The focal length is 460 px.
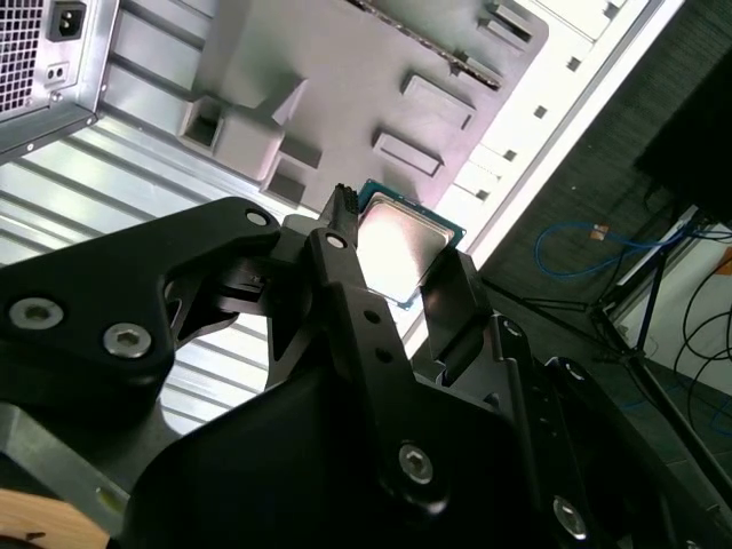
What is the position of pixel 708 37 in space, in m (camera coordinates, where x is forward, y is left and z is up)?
(1.070, -0.820, 0.558)

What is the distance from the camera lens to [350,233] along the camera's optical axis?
125 mm

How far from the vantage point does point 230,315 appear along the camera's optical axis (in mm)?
109

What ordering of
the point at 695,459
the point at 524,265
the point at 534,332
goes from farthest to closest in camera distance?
the point at 534,332 → the point at 524,265 → the point at 695,459

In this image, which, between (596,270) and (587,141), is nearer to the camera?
(587,141)

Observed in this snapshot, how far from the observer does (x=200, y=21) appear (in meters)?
0.33

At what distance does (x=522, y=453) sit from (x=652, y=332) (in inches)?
61.40

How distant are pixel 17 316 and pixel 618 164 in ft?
4.68

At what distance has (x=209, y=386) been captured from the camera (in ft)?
1.70

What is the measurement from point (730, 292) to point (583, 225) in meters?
0.46

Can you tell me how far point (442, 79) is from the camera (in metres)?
0.34

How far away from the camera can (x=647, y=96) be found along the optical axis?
1.15 m

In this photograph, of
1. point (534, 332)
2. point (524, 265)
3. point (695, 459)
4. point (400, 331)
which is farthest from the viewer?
point (534, 332)

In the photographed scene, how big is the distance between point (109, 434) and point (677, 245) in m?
1.37

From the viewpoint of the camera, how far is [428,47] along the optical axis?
325 mm

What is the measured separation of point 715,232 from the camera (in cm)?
118.7

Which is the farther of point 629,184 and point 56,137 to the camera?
point 629,184

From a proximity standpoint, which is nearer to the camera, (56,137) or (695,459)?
(56,137)

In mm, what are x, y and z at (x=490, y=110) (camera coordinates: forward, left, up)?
(350, -97, 124)

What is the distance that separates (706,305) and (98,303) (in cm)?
164.4

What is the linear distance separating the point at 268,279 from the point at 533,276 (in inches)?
56.70

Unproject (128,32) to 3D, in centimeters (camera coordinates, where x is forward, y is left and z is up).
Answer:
(33.0, 17.4, 17.6)

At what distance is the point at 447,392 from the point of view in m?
0.09
